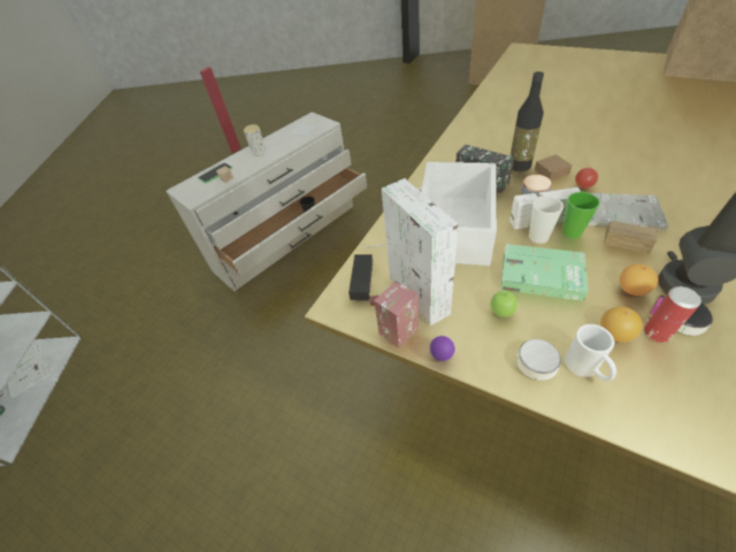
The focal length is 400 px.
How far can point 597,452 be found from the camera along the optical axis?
1.325 m

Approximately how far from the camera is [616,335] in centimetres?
85.4

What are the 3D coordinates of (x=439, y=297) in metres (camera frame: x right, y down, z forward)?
(0.162, 0.048, 0.905)

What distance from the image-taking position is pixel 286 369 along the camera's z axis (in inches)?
64.99

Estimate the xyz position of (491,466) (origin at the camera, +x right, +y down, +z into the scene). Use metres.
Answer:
(0.410, 0.631, 1.329)

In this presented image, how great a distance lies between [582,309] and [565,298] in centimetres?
4.7

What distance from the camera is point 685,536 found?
115.4 cm

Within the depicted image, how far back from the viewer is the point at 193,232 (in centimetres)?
182.0

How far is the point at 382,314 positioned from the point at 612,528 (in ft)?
3.286

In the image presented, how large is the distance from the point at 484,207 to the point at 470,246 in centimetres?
25.2

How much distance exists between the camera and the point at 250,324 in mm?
1825

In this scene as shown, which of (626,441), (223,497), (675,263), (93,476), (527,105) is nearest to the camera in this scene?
(626,441)

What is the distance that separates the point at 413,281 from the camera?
0.938 m

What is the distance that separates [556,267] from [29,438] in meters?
1.987

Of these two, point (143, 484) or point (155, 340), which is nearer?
point (143, 484)

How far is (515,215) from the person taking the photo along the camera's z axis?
1132mm

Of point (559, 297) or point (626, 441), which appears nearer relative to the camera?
point (626, 441)
